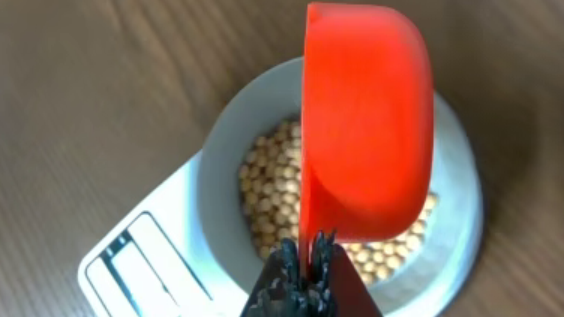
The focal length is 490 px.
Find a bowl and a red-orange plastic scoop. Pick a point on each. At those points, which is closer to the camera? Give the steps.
Bowl: at (266, 102), depth ≈ 24.4 cm
Red-orange plastic scoop: at (366, 81), depth ≈ 10.9 cm
Compare the depths: 10.9 < 24.4
Closer to the camera: red-orange plastic scoop
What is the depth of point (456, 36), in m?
0.31
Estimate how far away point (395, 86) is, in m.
0.11
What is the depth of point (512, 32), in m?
0.30
